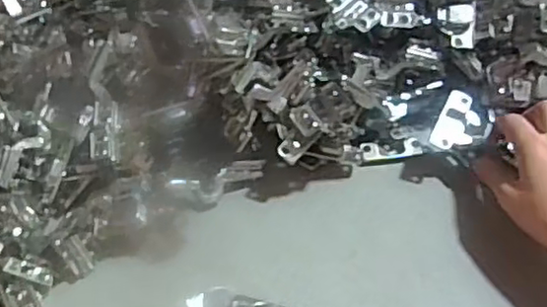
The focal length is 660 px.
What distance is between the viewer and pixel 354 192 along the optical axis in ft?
1.94

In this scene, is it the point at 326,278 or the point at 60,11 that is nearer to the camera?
the point at 326,278

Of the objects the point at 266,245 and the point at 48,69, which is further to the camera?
the point at 48,69

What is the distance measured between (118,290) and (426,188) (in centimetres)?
28.3

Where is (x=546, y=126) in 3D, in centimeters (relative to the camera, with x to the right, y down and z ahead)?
(22.0, -2.1, 53.1)

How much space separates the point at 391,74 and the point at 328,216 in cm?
15.5

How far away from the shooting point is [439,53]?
24.83 inches

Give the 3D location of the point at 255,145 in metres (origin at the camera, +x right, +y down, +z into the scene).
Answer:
(-0.016, -0.007, 0.604)

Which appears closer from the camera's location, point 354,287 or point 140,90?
point 354,287

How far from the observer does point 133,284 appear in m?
0.52

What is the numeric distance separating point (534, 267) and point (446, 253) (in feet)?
0.24

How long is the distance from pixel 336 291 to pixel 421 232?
3.81 inches

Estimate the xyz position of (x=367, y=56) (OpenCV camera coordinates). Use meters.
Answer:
(0.088, -0.091, 0.616)

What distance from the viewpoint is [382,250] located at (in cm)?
54.2

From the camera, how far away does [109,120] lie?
570mm

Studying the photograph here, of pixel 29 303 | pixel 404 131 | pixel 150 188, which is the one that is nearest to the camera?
pixel 29 303

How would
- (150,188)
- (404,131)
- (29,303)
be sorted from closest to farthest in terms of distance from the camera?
(29,303)
(150,188)
(404,131)

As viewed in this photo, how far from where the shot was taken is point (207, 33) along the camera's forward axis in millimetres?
518

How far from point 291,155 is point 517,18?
0.26 meters

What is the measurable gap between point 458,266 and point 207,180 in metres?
0.22

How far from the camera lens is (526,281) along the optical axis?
1.807 ft

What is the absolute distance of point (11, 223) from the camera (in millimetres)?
528

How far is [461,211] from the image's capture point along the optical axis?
0.59 m
